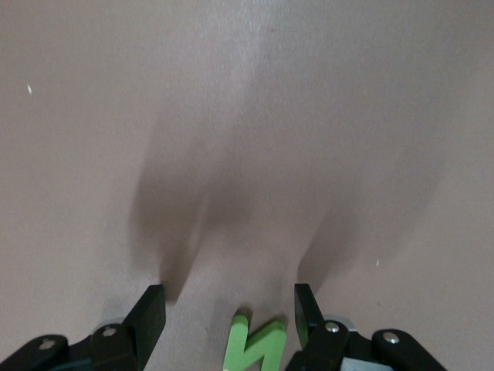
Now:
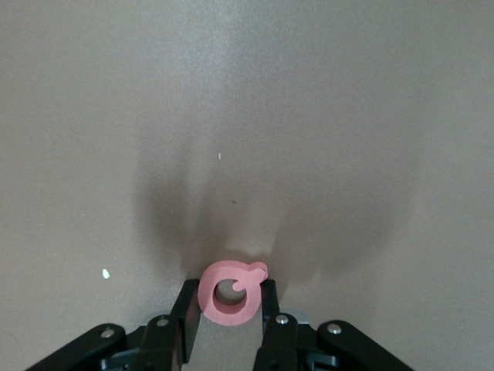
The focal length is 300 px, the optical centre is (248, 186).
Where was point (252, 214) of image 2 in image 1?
[390, 317]
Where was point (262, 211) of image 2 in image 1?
[400, 315]
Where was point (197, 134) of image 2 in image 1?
[362, 240]
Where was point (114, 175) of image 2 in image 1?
[275, 262]
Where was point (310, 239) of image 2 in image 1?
[436, 347]
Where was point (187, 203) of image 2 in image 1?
[336, 298]
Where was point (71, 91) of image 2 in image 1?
[255, 180]
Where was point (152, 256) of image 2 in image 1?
[290, 338]
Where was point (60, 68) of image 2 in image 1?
[250, 157]
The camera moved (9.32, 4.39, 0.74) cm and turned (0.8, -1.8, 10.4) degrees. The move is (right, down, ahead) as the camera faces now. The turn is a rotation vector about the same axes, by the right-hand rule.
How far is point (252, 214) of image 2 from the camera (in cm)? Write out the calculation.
In image 1: (390, 317)
Lens distortion: small
Corrected for the turn = (390, 317) rotated by (-0.8, 1.8, -10.4) degrees = (425, 295)
Parallax in x = 425 − 252 = 173 px
Pixels from centre = 425 − 248 = 177 px
Depth = (focal length × move right − pixels from centre × move ahead) / parallax = (300 × 9.32 − 177 × 0.74) / 173 = (2796 − 130.98) / 173 = 2665.02 / 173 = 15.4 cm
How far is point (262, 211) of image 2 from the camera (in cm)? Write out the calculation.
In image 1: (400, 315)
Lens distortion: small
Corrected for the turn = (400, 315) rotated by (-0.8, 1.8, -10.4) degrees = (435, 291)
Parallax in x = 435 − 262 = 173 px
Pixels from centre = 435 − 248 = 187 px
Depth = (focal length × move right − pixels from centre × move ahead) / parallax = (300 × 9.32 − 187 × 0.74) / 173 = (2796 − 138.38) / 173 = 2657.62 / 173 = 15.4 cm
